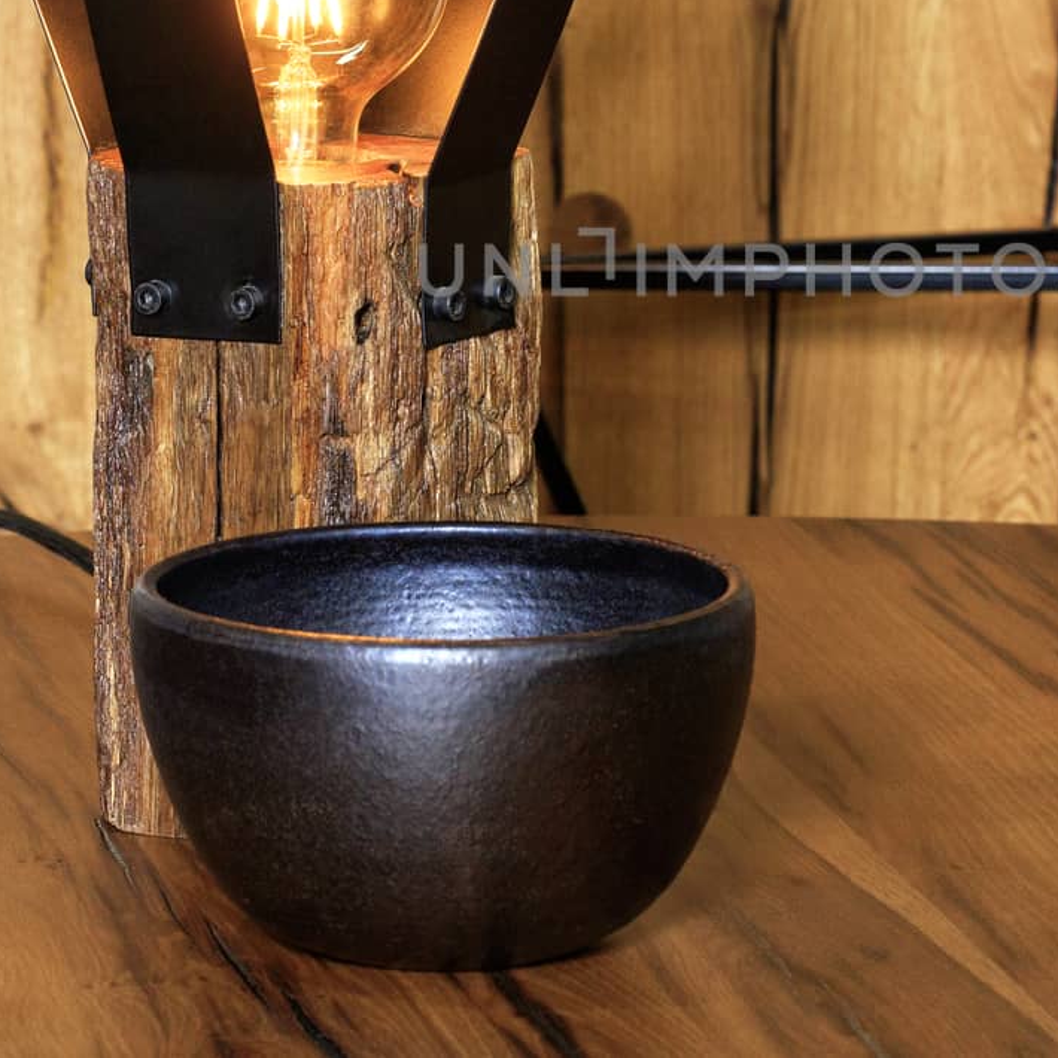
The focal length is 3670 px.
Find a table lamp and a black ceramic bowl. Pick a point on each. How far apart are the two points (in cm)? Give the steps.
Table lamp: pixel (297, 87), depth ≈ 126.6 cm
Black ceramic bowl: pixel (444, 730), depth ≈ 100.5 cm
Difference across the image ≈ 20.3 cm
Depth difference = 126.6 − 100.5 = 26.1 cm
Straight-line distance = √(difference across the image² + depth difference²) = √(20.3² + 26.1²) = 33.1 cm
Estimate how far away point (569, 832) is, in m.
1.021
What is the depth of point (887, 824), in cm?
114.9
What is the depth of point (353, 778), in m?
1.012
